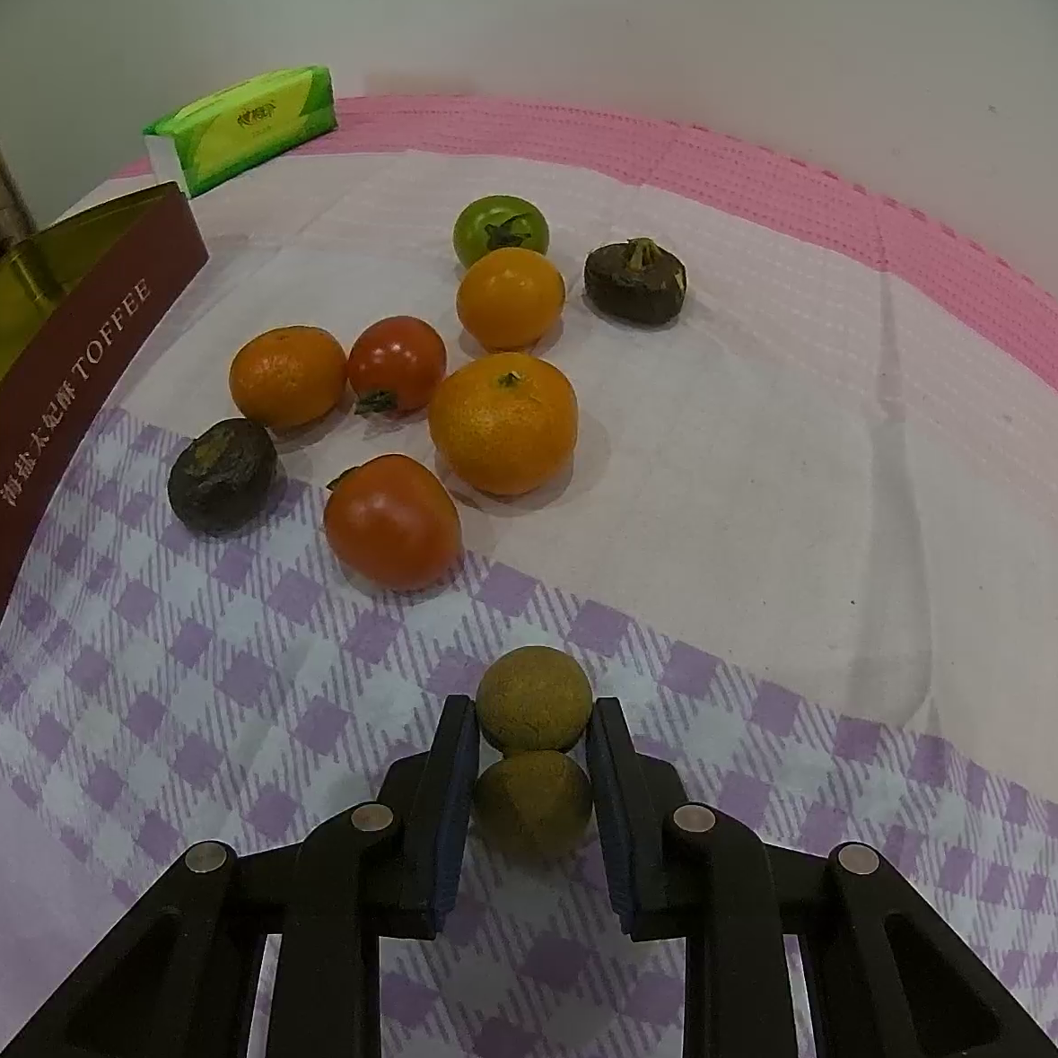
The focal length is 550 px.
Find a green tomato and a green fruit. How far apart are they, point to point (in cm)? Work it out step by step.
Green tomato: pixel (494, 222), depth ≈ 17.9 cm
Green fruit: pixel (534, 696), depth ≈ 11.2 cm
Difference in the image plane ≈ 15.8 cm
Depth difference = 17.9 − 11.2 = 6.7 cm
Distance = √(difference in the image plane² + depth difference²) = √(15.8² + 6.7²) = 17.2 cm
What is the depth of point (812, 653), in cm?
13.5
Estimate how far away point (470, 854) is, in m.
0.115
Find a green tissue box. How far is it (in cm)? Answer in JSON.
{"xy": [210, 153], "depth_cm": 25.8}
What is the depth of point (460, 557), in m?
0.148
